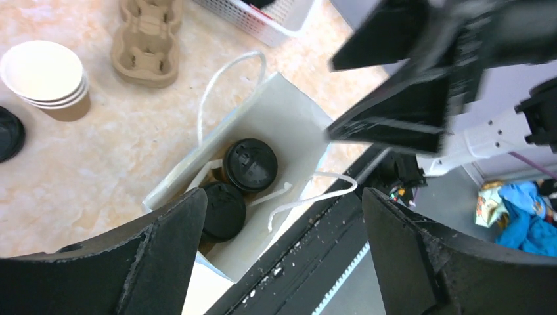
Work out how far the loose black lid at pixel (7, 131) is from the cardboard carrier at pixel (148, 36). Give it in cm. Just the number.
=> 26.2
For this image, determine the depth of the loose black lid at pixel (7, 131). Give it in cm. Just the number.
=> 42.4
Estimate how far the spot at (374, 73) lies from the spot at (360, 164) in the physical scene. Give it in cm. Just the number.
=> 28.1
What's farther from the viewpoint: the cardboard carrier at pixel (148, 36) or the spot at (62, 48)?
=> cardboard carrier at pixel (148, 36)
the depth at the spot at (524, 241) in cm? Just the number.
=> 77.6
